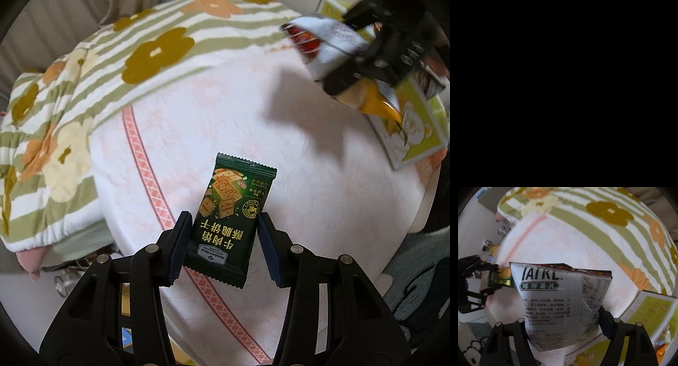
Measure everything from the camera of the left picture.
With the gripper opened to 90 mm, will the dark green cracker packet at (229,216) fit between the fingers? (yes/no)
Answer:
yes
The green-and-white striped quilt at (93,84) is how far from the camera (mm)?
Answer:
445 mm
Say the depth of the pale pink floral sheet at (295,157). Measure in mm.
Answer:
193 mm
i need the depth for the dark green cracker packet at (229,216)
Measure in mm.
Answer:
111 mm
